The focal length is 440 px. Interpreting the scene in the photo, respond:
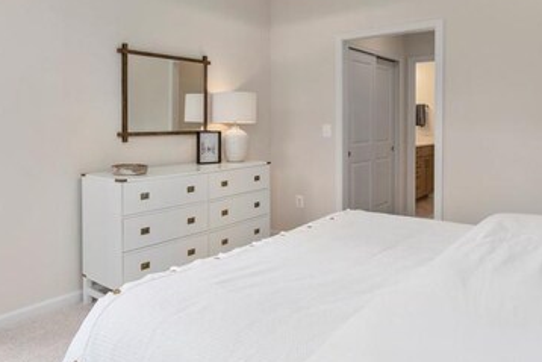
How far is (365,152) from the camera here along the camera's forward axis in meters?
5.10

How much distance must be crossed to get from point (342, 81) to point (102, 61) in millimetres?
2240

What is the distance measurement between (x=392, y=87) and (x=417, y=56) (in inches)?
21.2

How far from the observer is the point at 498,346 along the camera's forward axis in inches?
40.4

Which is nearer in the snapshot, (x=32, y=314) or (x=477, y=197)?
(x=32, y=314)

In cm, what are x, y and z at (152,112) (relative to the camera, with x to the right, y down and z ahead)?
(-95, -55, 339)

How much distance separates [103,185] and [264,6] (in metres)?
2.73

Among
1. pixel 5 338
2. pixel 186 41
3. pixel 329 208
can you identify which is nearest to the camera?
pixel 5 338

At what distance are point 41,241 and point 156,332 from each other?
1.97 metres

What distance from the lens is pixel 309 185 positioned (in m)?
4.50

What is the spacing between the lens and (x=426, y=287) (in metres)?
1.32

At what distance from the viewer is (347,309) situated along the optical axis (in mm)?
1282

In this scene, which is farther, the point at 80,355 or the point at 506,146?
the point at 506,146

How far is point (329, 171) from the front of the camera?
4.38 m

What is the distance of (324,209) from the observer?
445 cm

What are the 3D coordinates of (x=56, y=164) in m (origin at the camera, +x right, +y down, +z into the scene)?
(-1.42, -0.11, 2.75)

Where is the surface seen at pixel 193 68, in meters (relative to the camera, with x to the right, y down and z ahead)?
(-0.68, -0.97, 3.69)

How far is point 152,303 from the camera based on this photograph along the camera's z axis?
4.15ft

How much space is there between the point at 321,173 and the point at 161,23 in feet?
6.86

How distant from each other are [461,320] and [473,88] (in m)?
2.91

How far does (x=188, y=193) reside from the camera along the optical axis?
10.2 ft

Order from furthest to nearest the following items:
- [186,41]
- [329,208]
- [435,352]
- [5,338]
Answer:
[329,208], [186,41], [5,338], [435,352]
